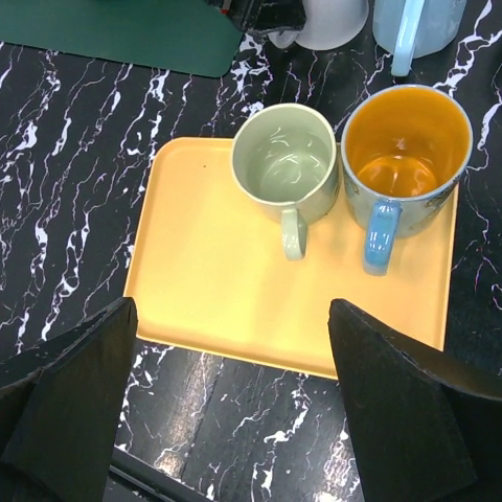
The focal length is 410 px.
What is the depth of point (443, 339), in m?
0.34
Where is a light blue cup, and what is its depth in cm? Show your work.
Location: (412, 28)
Endpoints: (374, 38), (453, 38)
Span in the image = 453 - 374 = 79 px
Actual span ≈ 7.3 cm
Depth = focal length × actual span / span in the image = 410 × 7.3 / 79 = 37.9 cm
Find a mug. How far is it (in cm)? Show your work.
Location: (284, 149)
Endpoints: (256, 114), (324, 215)
Span in the image = √((324 - 256)² + (215 - 114)²) = 122 px
Actual span ≈ 10.7 cm
Depth = focal length × actual span / span in the image = 410 × 10.7 / 122 = 36.0 cm
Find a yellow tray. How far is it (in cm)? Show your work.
Location: (214, 288)
Endpoints: (138, 229), (448, 294)
Span in the image = √((448 - 138)² + (294 - 229)²) = 317 px
Actual span ≈ 30.8 cm
Depth = focal length × actual span / span in the image = 410 × 30.8 / 317 = 39.8 cm
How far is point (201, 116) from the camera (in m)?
0.46
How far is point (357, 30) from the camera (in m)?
0.43
